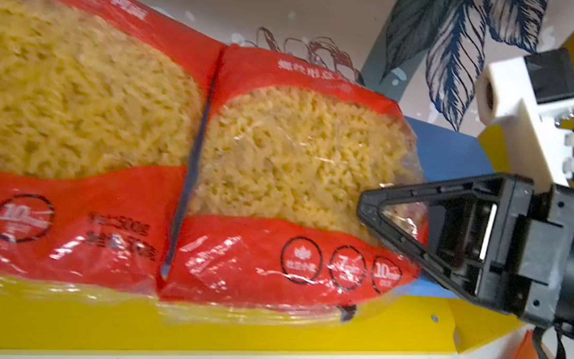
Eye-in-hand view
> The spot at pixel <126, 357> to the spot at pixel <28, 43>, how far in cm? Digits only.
21.9
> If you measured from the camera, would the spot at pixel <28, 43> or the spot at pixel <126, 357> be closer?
spot at pixel <28, 43>
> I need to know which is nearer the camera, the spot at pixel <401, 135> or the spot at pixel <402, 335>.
spot at pixel <401, 135>
